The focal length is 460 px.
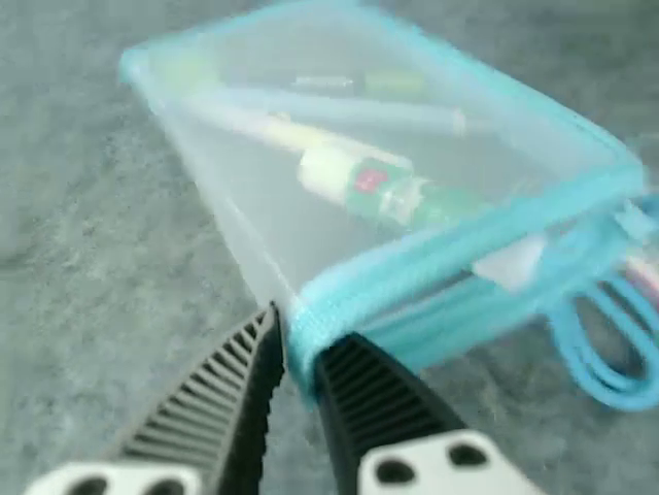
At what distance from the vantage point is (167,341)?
0.596ft

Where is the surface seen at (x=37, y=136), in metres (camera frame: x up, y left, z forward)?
(0.055, 0.138, 0.221)

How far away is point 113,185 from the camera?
208 millimetres

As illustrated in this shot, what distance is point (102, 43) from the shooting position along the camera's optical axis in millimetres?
236

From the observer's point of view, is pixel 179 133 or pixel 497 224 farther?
pixel 179 133

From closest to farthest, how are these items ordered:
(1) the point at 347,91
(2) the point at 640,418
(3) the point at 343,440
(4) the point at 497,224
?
(3) the point at 343,440, (4) the point at 497,224, (2) the point at 640,418, (1) the point at 347,91

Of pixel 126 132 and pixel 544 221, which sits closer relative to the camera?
pixel 544 221

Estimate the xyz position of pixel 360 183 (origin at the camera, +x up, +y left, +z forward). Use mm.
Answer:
(27, -13, 183)

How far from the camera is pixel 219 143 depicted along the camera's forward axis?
20.0cm

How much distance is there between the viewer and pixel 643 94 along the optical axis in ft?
0.663

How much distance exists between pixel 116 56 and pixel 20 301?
0.126 meters

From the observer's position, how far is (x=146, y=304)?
18.7cm

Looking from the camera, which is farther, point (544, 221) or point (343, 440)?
point (544, 221)

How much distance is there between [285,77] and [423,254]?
135 mm

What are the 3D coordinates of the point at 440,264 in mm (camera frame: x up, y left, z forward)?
(-3, -28, 117)

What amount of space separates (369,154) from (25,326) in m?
0.157

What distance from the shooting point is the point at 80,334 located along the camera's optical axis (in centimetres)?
18.6

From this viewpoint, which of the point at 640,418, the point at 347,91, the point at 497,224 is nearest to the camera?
the point at 497,224

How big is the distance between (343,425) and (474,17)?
0.719 ft

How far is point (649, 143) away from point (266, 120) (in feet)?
0.529

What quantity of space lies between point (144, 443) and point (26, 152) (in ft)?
0.643

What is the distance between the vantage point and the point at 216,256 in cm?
19.3

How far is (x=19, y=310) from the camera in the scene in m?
0.192
